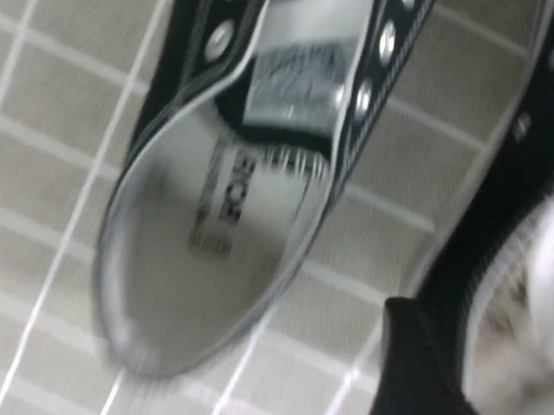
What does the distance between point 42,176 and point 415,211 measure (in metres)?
0.161

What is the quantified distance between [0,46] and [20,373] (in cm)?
14.9

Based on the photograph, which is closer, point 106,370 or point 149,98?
point 149,98

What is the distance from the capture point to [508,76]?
0.207 meters

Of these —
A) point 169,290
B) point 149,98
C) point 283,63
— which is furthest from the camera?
point 169,290

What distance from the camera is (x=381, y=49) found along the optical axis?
0.434 ft

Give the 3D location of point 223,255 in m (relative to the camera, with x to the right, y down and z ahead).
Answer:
(-0.022, 0.020, 0.212)

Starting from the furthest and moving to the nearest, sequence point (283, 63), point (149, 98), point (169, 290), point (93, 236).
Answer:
1. point (93, 236)
2. point (169, 290)
3. point (149, 98)
4. point (283, 63)

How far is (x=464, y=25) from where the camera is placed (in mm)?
204

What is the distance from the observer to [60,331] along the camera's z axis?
245 mm

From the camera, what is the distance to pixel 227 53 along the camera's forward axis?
0.433 ft

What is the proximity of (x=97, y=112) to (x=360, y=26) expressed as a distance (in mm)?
135

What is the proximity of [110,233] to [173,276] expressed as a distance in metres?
0.054

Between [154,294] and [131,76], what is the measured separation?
0.297ft

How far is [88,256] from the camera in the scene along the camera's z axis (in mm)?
236

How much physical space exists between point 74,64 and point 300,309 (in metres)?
0.142

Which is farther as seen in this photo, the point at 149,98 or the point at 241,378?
the point at 241,378

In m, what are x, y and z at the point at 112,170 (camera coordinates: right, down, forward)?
(-0.071, -0.016, 0.227)

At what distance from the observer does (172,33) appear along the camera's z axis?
157mm

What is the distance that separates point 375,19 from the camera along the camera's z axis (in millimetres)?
129

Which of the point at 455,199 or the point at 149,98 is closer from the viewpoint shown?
the point at 149,98

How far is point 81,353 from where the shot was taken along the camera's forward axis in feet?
0.807

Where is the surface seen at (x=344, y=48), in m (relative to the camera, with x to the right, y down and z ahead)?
(0.016, -0.038, 0.127)
